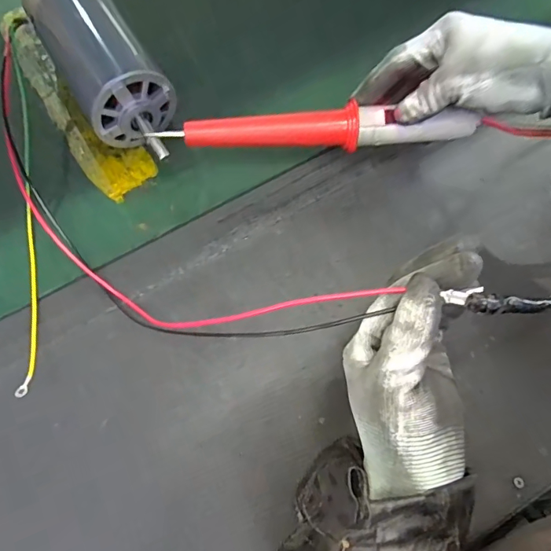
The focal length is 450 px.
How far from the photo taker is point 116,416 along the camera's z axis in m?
0.345

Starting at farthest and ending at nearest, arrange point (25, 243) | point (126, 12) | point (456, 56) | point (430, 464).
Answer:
1. point (126, 12)
2. point (25, 243)
3. point (456, 56)
4. point (430, 464)

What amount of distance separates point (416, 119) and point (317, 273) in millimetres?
149

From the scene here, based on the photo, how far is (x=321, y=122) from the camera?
1.281 feet

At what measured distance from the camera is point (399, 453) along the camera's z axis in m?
0.242

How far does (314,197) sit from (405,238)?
0.092 metres

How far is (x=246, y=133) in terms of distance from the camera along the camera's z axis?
0.395 meters

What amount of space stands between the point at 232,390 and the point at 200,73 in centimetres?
33.8

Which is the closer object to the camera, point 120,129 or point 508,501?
point 508,501

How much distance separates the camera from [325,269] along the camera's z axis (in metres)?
0.402

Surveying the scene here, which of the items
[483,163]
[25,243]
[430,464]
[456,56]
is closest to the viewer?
[430,464]

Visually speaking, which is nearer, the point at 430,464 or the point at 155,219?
the point at 430,464

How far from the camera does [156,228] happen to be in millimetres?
405

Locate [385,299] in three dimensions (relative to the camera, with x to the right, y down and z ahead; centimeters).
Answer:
(6.6, 1.5, 27.1)

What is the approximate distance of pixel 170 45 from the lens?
50.2cm

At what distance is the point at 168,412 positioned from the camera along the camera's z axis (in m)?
0.345

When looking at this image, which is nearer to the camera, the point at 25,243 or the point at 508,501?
the point at 508,501

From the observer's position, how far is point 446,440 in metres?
0.252

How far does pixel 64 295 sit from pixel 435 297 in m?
0.294

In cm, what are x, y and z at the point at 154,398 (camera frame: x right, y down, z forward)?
(-9.6, 9.8, 35.0)

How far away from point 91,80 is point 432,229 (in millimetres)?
334

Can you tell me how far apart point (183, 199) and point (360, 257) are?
0.171 m

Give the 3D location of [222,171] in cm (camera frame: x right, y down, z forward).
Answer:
(-5.1, -9.9, 43.5)
